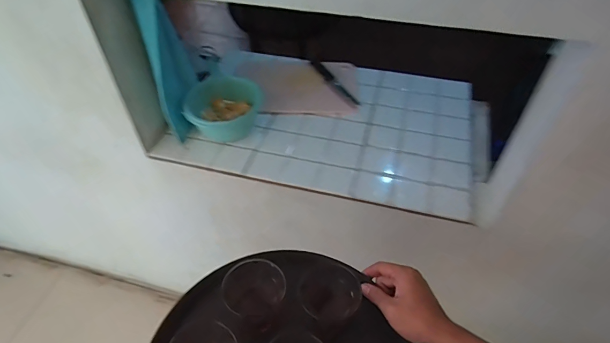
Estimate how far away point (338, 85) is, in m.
1.08
